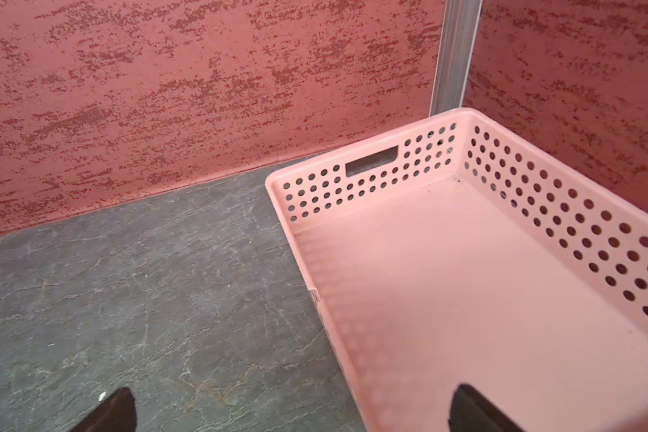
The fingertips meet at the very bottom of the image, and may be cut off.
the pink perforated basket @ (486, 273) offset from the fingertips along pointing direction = 20 cm
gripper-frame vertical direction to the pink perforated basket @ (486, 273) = down
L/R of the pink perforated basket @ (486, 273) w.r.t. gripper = right
